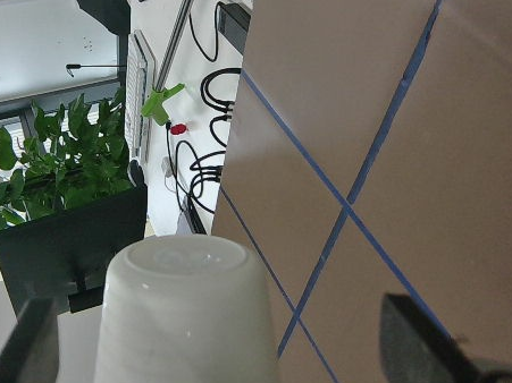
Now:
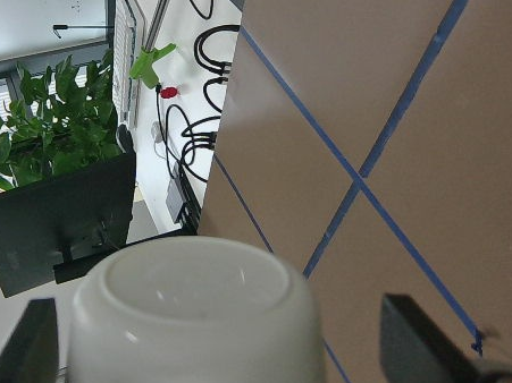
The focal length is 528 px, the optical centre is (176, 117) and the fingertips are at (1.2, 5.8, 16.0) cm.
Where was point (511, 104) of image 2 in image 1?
[464, 138]
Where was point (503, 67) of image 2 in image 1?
[456, 107]
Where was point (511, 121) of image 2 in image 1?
[465, 152]
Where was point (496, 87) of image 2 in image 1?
[452, 124]
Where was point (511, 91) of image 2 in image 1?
[463, 127]
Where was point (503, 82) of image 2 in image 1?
[457, 119]
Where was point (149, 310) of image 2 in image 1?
[157, 271]
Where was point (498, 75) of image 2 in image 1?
[453, 113]
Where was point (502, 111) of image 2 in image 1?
[457, 144]
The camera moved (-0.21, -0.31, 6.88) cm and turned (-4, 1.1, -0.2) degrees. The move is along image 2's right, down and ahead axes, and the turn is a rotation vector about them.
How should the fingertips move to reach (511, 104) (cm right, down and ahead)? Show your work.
Same point in image 1: (464, 138)
Lens distortion: small
Corrected for the turn = (464, 138) rotated by (4, -1.1, 0.2) degrees = (451, 102)
Parallax in x = 451 − 511 = -60 px
Pixels from centre = 451 − 176 = 275 px
Depth = (focal length × move right − pixels from centre × move ahead) / parallax = (528 × (-0.21) − 275 × 6.88) / (-60) = (-110.88 − 1892) / (-60) = -2002.88 / (-60) = 33.4 cm
Right of the camera = (x − centre x) × depth / focal length = (511 − 176) × 33.4 / 528 = 21.2 cm
Down from the camera = (y − centre y) × depth / focal length = (104 − 117) × 33.4 / 528 = -0.8 cm
From the fingertips = (right, down, depth) − fingertips = (21.2, -0.8, 33.4) − (1.2, 5.8, 16.0) = (20.0, -6.6, 17.4) cm
Between the fingers? no
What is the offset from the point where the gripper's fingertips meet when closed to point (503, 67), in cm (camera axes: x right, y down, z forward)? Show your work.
Same point in image 1: (456, 107)
Lens distortion: small
Corrected for the turn = (456, 107) rotated by (4, -1.1, 0.2) degrees = (444, 71)
Parallax in x = 444 − 503 = -59 px
Pixels from centre = 444 − 176 = 268 px
Depth = (focal length × move right − pixels from centre × move ahead) / parallax = (528 × (-0.21) − 268 × 6.88) / (-59) = (-110.88 − 1843.84) / (-59) = -1954.72 / (-59) = 33.1 cm
Right of the camera = (x − centre x) × depth / focal length = (503 − 176) × 33.1 / 528 = 20.5 cm
Down from the camera = (y − centre y) × depth / focal length = (67 − 117) × 33.1 / 528 = -3.1 cm
From the fingertips = (right, down, depth) − fingertips = (20.5, -3.1, 33.1) − (1.2, 5.8, 16.0) = (19.3, -8.9, 17.1) cm
Between the fingers? no
